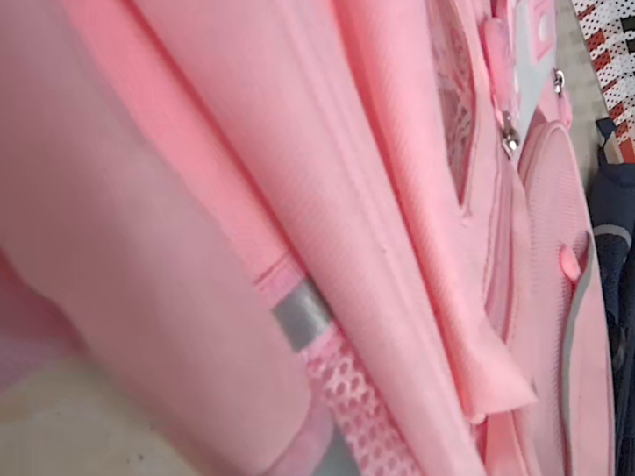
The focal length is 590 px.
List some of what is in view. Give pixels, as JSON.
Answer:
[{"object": "mesh side pocket", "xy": [359, 438]}]

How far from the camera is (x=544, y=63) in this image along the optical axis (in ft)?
0.98

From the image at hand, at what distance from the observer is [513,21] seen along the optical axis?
0.809ft

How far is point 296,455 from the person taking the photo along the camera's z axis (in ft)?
0.29

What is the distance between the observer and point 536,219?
0.900 feet

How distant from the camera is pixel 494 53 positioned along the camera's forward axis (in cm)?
22.0

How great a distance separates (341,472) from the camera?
0.298ft

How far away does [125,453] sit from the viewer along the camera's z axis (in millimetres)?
169

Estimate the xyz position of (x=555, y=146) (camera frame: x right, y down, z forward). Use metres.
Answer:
(0.132, -0.047, 0.313)

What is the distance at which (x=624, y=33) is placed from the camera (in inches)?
25.12
